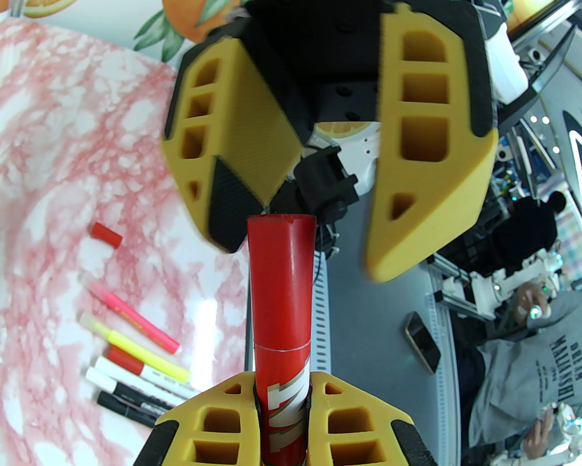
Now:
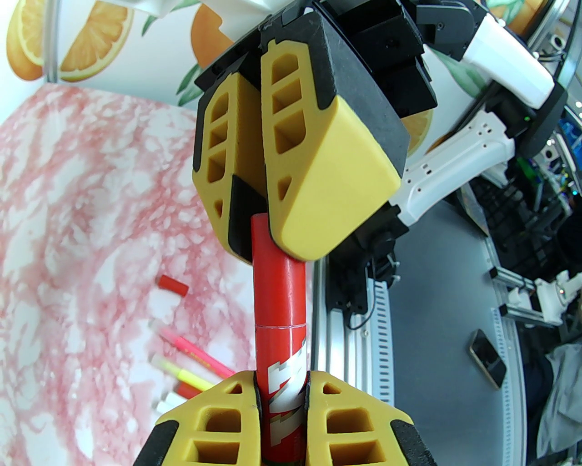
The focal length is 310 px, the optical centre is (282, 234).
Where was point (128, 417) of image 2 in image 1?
[56, 386]
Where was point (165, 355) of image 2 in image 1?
[94, 314]
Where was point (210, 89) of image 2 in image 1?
moved
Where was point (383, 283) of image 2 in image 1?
[322, 253]
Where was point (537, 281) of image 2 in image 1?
[472, 274]
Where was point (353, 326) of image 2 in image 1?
hidden
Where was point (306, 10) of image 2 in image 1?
moved
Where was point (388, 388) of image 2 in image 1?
[325, 363]
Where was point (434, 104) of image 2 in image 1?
moved
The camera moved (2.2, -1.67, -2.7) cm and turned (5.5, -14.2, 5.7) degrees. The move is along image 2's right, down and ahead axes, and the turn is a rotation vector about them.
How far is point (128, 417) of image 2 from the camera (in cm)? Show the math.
Same point in image 1: (56, 386)
Lens distortion: too large to triangulate
Depth by eye ≈ 25.9 cm
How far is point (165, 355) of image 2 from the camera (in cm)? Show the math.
Same point in image 1: (94, 314)
Lens distortion: too large to triangulate
Depth by eye ≈ 32.1 cm
